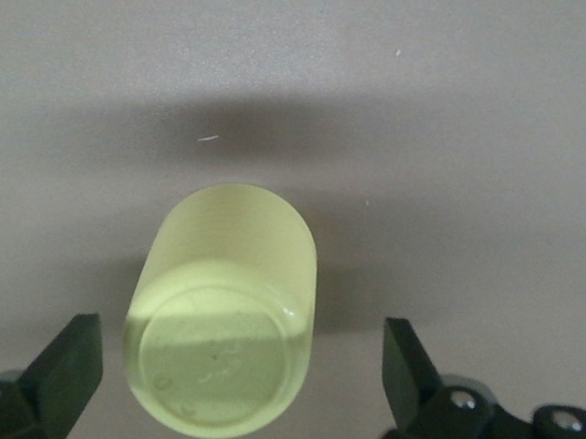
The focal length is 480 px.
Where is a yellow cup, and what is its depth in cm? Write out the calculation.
Pixel: (221, 308)
Endpoints: (131, 301), (311, 321)
Size in the image = √((311 − 131)² + (321 − 301)²) = 181 px
Real size ≈ 5.4 cm
Depth = focal length × real size ÷ size in the image = 480 × 5.4 ÷ 181 = 14.3 cm
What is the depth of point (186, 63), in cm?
21.2
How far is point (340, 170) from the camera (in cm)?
21.9
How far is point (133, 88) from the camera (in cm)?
21.2
